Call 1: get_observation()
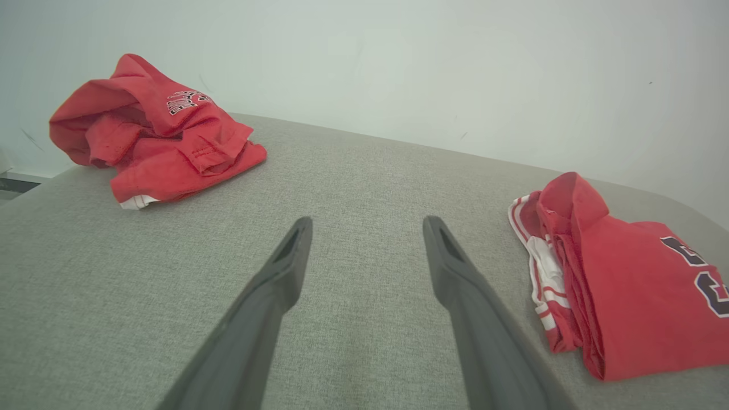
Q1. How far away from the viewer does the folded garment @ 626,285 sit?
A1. 0.223 m.

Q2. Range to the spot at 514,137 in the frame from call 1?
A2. 0.643 m.

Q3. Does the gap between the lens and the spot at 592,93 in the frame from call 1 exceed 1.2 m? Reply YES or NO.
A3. NO.

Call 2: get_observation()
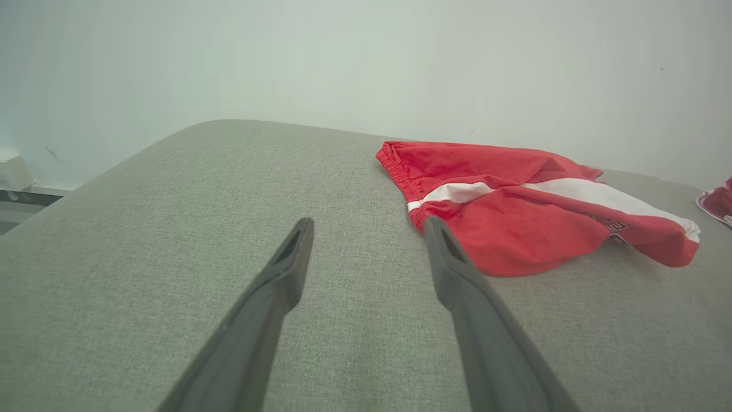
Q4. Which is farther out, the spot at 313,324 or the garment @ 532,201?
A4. The garment @ 532,201.

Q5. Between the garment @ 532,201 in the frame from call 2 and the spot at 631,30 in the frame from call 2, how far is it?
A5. 0.578 m.

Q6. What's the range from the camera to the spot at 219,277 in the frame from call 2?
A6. 0.220 m.

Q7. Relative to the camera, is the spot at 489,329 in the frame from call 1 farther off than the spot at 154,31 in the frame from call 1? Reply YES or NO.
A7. NO.

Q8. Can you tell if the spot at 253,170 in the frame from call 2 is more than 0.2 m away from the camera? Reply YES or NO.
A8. YES.

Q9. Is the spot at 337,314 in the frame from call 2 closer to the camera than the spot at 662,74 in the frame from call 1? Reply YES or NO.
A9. YES.

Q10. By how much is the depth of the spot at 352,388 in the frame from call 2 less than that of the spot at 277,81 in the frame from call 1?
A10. 0.403 m.

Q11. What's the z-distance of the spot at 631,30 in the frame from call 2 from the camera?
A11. 0.519 m.

